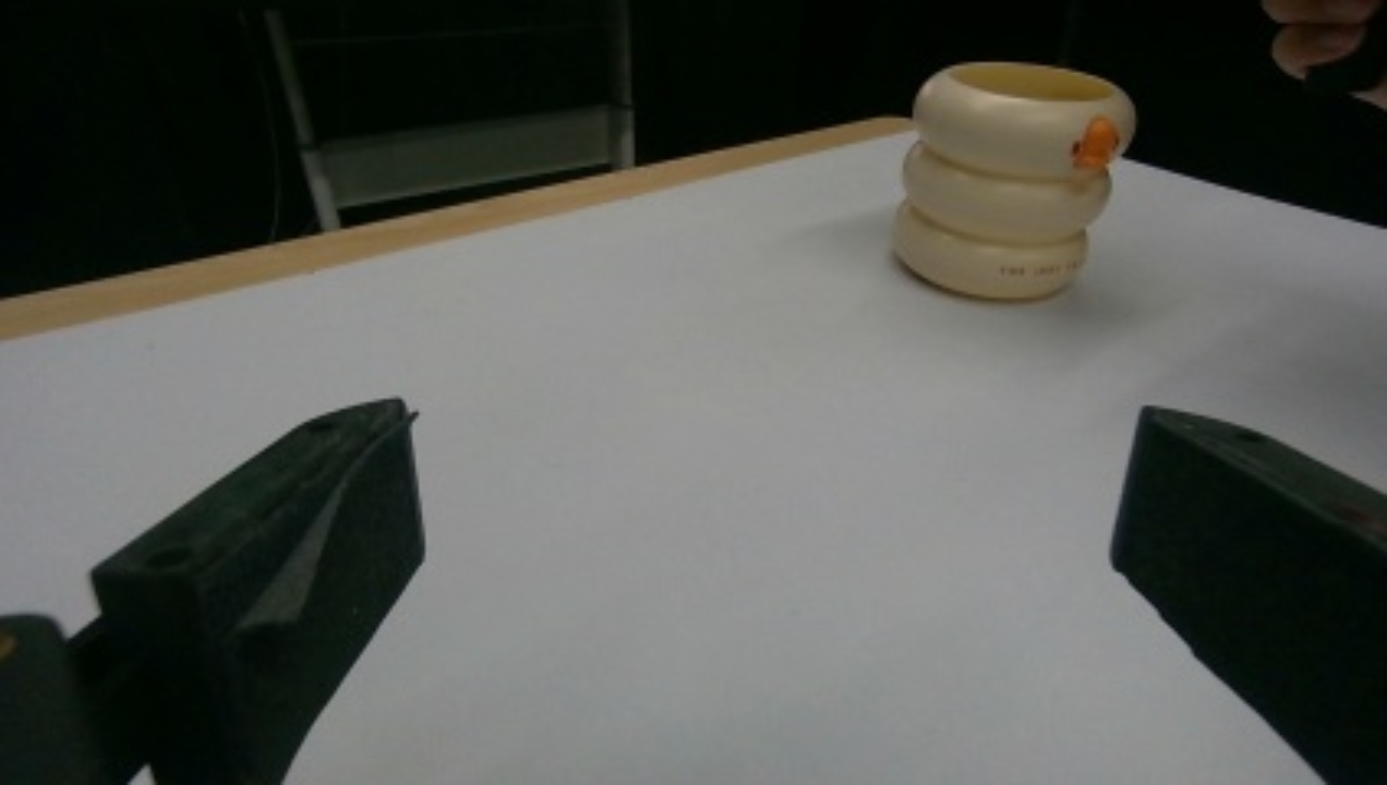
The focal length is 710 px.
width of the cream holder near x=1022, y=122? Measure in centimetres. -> Just about 9.7 centimetres.
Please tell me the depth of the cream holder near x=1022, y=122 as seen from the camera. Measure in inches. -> Around 12.2 inches.
